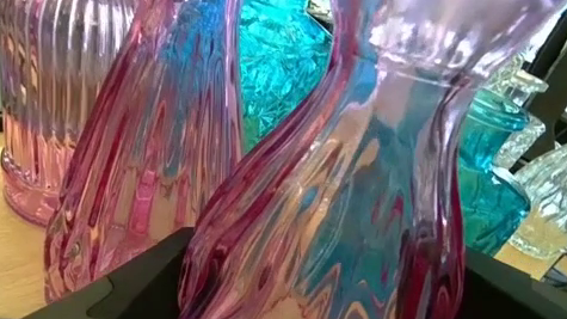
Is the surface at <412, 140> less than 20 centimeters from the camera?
yes
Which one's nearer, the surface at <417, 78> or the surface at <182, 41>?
The surface at <417, 78> is nearer.
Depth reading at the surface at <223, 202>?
Around 8 centimeters.
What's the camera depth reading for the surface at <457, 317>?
The depth is 8 centimeters.
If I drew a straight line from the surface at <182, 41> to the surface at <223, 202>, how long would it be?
That's roughly 5 centimeters.
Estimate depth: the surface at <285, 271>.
Close to 7 centimeters.
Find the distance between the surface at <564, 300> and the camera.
Its depth is about 7 centimeters.
